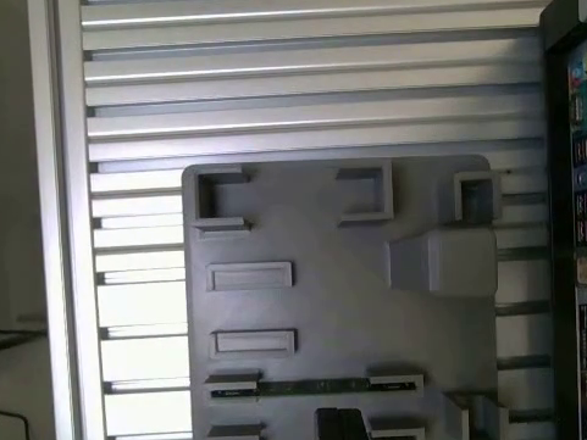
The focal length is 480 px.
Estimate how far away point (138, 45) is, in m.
0.346
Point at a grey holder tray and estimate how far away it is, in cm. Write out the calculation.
Position in the image: (342, 279)
Endpoints: (188, 311), (494, 301)
Span in the image = sqrt((494 - 188)^2 + (311 - 301)^2) = 306 px
Physical span: about 21.7 cm
Depth = focal length * physical span / span in the image = 480 * 21.7 / 306 = 34.0 cm
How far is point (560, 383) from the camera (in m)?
0.334
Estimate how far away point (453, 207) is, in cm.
30.4
